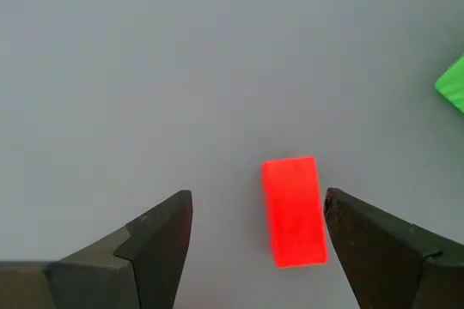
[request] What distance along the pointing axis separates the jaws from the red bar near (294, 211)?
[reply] 0.04 m
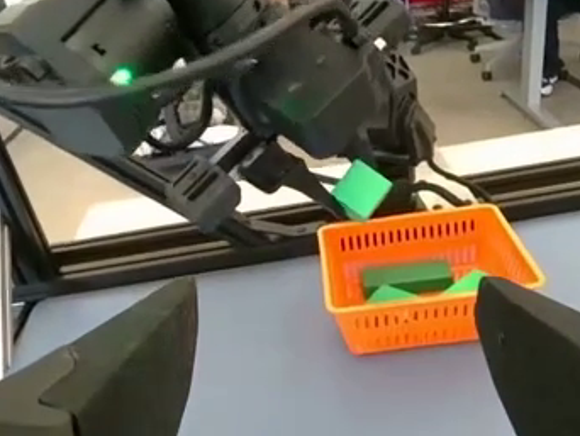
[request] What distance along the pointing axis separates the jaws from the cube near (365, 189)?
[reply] 0.25 m
